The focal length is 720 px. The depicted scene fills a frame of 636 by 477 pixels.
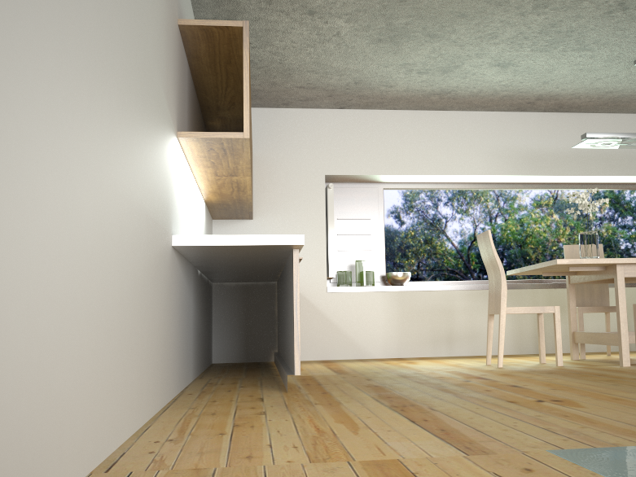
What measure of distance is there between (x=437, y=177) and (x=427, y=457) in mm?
5551

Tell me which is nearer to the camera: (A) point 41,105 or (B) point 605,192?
(A) point 41,105

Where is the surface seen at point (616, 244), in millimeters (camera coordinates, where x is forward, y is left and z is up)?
(7667, -3230, -66)

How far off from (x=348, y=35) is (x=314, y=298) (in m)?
2.63

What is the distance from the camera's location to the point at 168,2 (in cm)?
349

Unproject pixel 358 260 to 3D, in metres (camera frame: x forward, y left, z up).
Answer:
(7.35, -0.42, -0.22)

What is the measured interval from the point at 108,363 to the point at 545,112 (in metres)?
6.24

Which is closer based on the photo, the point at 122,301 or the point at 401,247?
the point at 122,301

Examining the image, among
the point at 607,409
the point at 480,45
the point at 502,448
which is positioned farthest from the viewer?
the point at 480,45

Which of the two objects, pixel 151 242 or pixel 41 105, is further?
pixel 151 242

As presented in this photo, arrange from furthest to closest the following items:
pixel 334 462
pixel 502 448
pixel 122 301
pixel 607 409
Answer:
pixel 607 409 > pixel 122 301 > pixel 502 448 > pixel 334 462

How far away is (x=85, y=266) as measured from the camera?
178 cm

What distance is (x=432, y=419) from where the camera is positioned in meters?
2.60

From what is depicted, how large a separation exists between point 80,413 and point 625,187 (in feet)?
23.7

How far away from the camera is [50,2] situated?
1.49m

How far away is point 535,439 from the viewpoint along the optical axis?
6.91 ft

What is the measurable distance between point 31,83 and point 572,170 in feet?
22.0

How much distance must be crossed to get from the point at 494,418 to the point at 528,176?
16.7 feet

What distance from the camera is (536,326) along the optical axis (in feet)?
23.1

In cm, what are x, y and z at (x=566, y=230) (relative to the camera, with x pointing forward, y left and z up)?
(763, -266, 8)

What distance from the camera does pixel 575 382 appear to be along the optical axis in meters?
3.87

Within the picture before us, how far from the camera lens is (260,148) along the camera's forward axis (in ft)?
23.1

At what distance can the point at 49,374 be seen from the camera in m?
1.47
